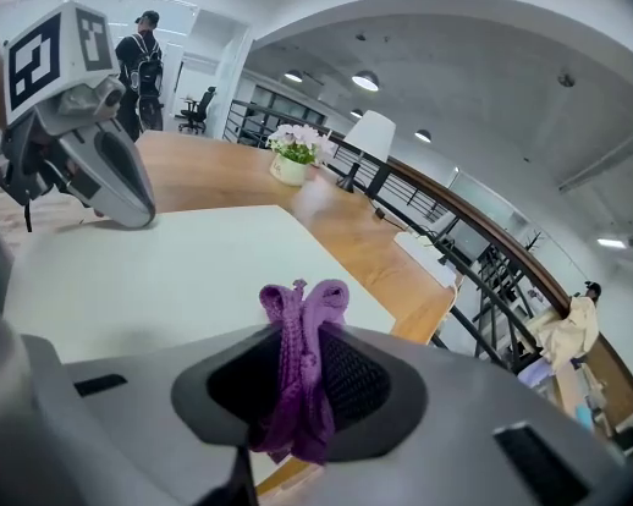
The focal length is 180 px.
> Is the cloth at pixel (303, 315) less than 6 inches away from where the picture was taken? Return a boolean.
true
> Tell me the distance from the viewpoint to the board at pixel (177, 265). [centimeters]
13.4 centimeters
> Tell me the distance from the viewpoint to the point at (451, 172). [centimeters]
419.6 centimeters
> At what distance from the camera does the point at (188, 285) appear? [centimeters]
12.8 centimeters
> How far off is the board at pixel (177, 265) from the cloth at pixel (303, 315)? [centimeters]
11.6 centimeters
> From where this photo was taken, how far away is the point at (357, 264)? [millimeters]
380 millimeters
